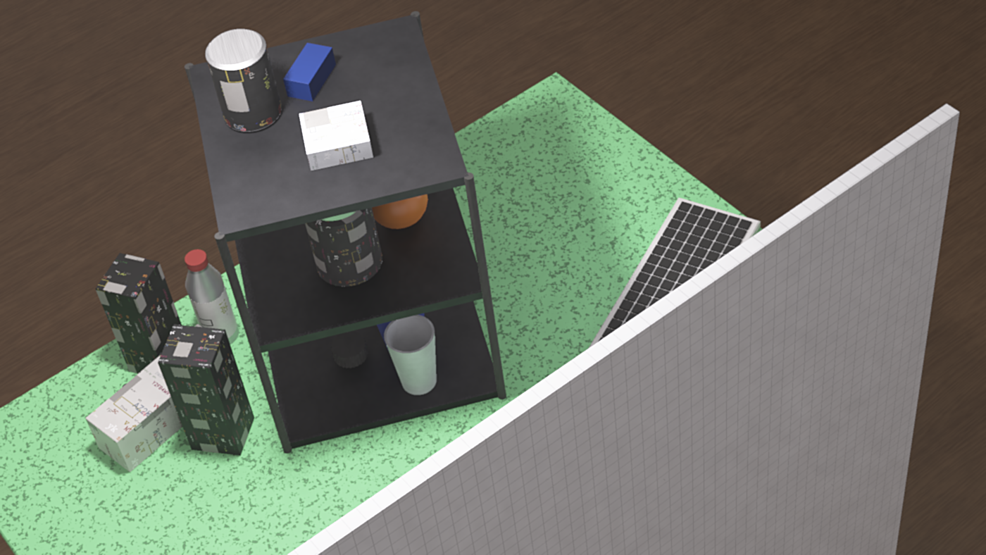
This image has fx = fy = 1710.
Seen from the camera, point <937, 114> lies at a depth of 2.02 m.
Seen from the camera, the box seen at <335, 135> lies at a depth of 2.06 m.
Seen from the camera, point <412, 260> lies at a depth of 2.24 m.
